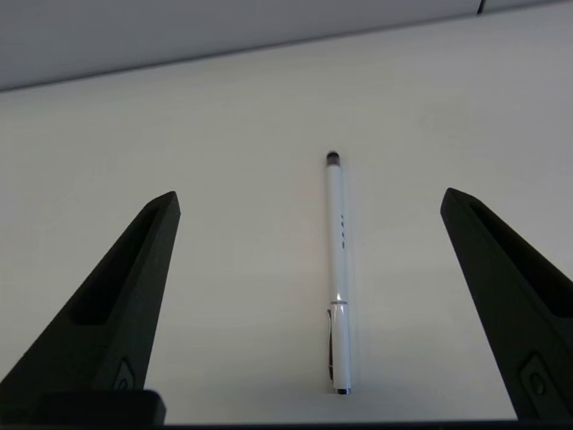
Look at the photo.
estimated 3D distance, point (538, 66) to the pen @ (338, 275) - 18.2 centimetres
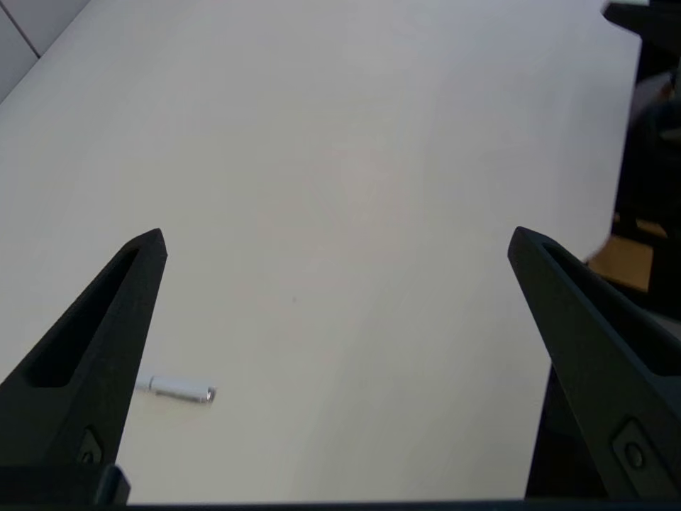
estimated 3D distance, point (638, 475) to the pen @ (181, 388) - 31.6 centimetres
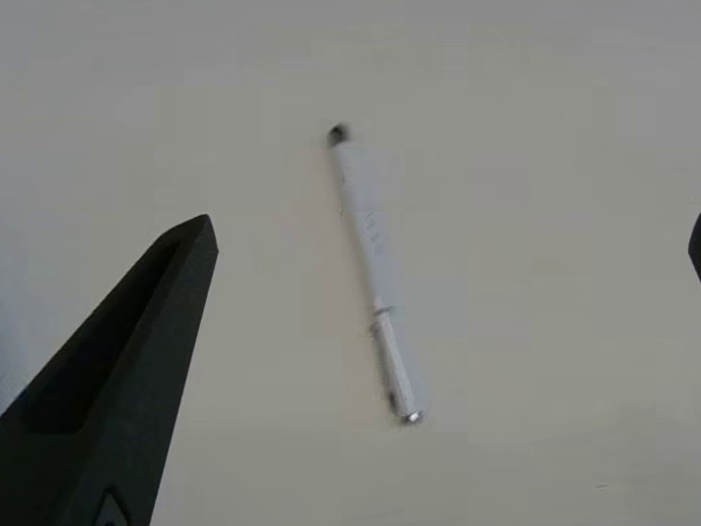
estimated 3D distance, point (624, 496) to point (329, 487) - 12.3 centimetres
